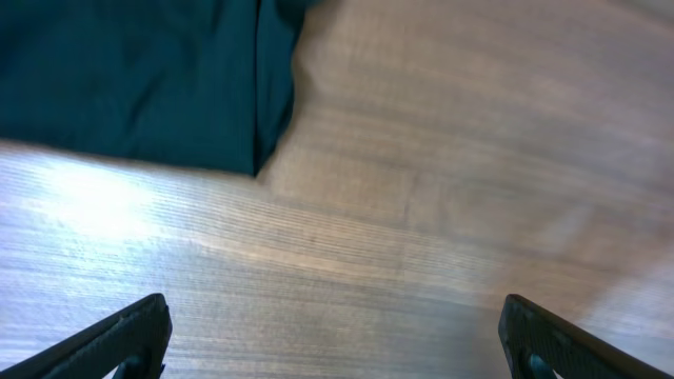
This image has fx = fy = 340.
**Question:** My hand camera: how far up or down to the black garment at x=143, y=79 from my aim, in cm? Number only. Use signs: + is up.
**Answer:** +3.9

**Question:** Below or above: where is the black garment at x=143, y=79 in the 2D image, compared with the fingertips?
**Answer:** Above

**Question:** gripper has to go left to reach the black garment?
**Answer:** Yes

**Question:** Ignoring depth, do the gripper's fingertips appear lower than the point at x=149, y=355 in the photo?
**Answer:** No

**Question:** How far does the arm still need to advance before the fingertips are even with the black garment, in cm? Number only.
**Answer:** 16.4

